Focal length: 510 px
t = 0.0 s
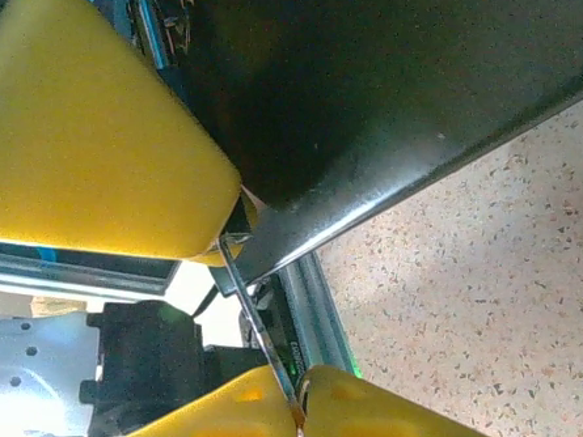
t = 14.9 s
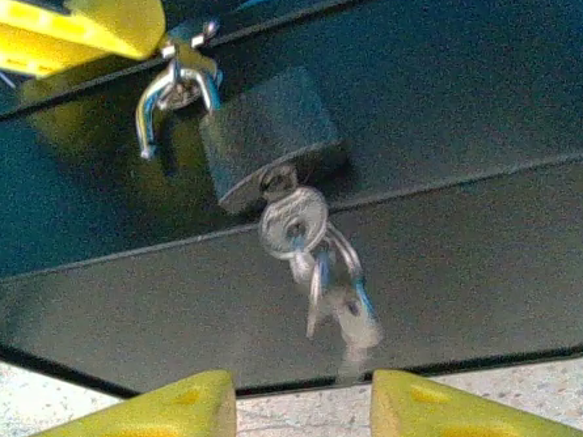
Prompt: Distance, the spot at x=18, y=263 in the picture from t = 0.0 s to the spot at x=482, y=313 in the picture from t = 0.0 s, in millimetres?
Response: 593mm.

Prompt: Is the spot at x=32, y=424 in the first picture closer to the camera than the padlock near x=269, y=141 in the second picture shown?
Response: No.

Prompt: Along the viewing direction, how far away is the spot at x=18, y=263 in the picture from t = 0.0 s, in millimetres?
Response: 653mm.

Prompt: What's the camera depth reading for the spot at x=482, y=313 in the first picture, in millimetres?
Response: 260mm.

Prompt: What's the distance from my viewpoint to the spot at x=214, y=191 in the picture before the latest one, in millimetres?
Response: 72mm.

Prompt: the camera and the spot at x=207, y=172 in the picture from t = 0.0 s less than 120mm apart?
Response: Yes.

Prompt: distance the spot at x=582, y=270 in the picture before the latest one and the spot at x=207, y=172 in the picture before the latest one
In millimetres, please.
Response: 204mm.

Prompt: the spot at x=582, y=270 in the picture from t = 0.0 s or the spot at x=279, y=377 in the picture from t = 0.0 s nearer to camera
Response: The spot at x=279, y=377 in the picture from t = 0.0 s.

